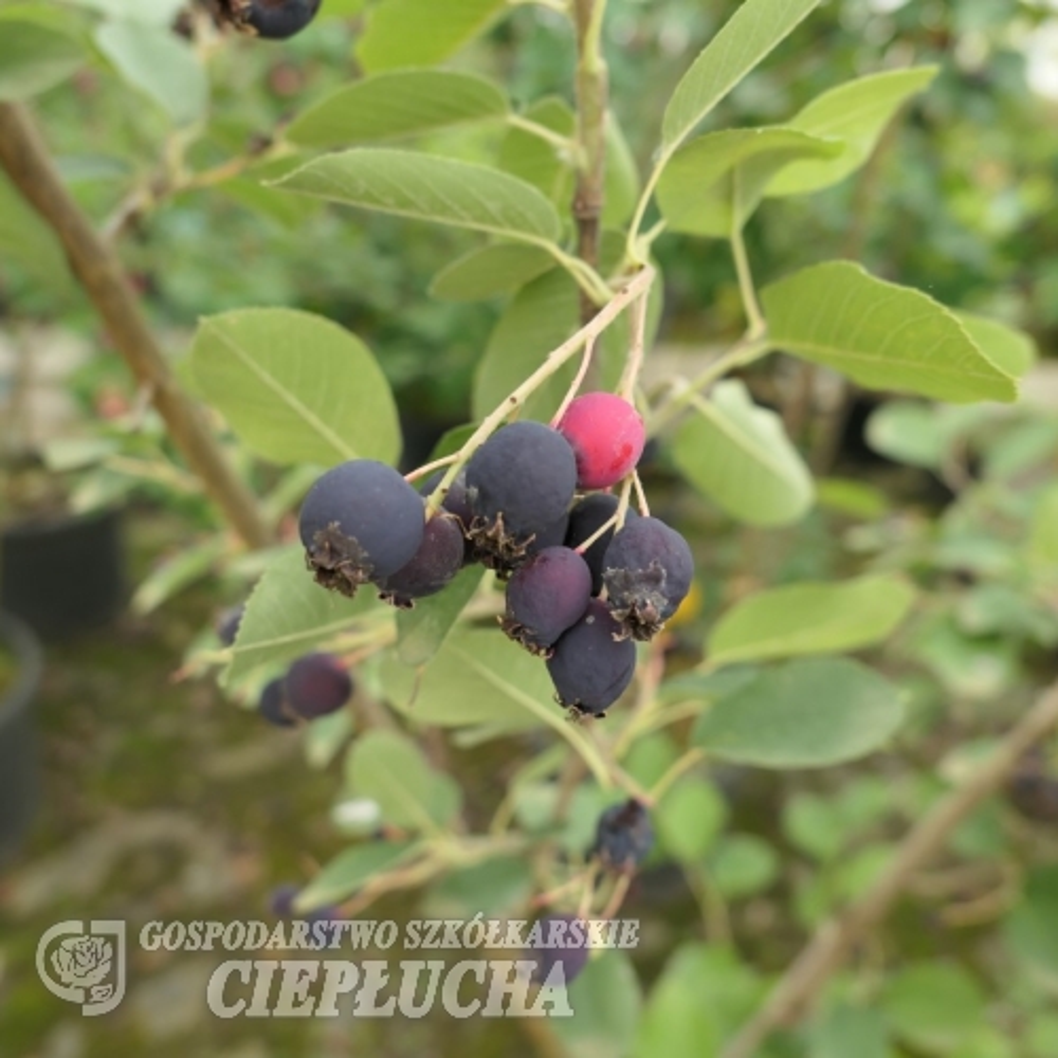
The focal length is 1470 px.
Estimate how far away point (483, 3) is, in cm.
19.8
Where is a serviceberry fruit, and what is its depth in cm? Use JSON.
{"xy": [517, 491], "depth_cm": 14.0}
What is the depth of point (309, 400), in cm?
18.9
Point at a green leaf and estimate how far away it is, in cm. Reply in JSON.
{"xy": [430, 191], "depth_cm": 16.4}
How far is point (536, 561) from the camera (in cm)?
14.7
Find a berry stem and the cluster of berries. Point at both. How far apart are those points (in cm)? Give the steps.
Berry stem: at (540, 379), depth ~ 14.3 cm
Cluster of berries: at (521, 542), depth ~ 14.4 cm
Gap in the image plane ~ 1.6 cm
Depth gap = 14.4 - 14.3 = 0.1 cm
Total distance = sqrt(gap in the image plane**2 + depth gap**2) = sqrt(1.6**2 + 0.1**2) = 1.6 cm
